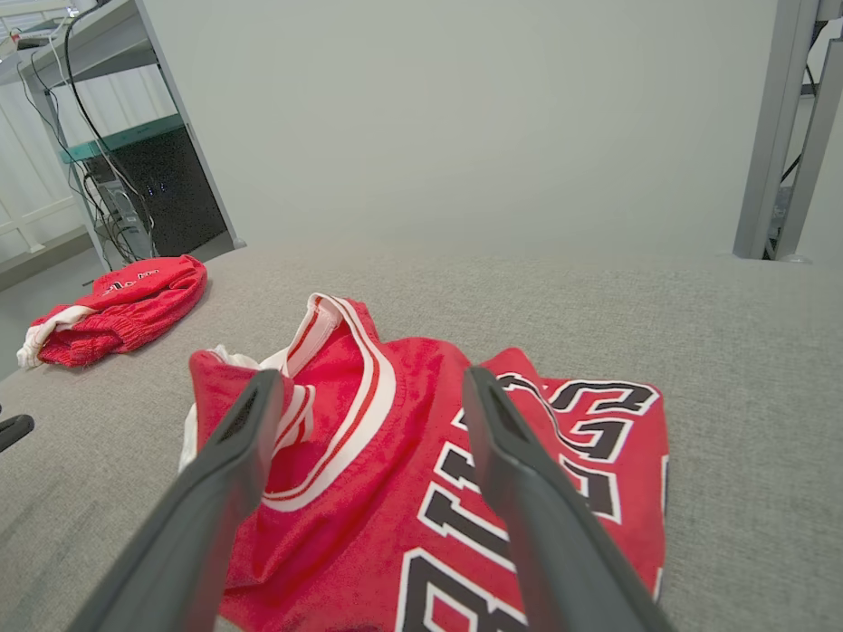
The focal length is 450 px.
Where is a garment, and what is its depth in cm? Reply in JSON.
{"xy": [122, 318], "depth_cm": 39.0}
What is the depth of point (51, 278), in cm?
171.1
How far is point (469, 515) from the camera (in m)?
0.142
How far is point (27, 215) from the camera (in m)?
1.692
